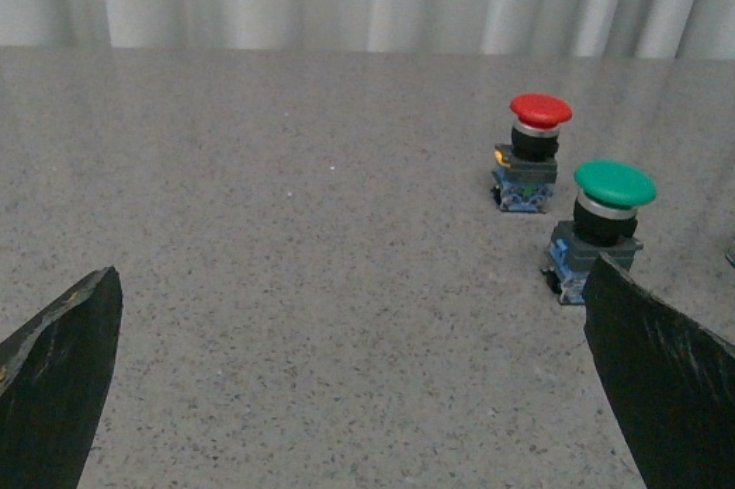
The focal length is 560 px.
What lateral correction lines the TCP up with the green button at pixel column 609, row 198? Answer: right 0.150 m
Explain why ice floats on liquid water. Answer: Ice floats because it is less dense than liquid water.
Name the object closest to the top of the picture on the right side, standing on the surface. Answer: A red push button
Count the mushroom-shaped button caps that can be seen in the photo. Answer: There are two mushroom-shaped button caps.
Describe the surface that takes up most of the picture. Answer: A speckled gray surface
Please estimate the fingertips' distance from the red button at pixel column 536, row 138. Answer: 0.303 m
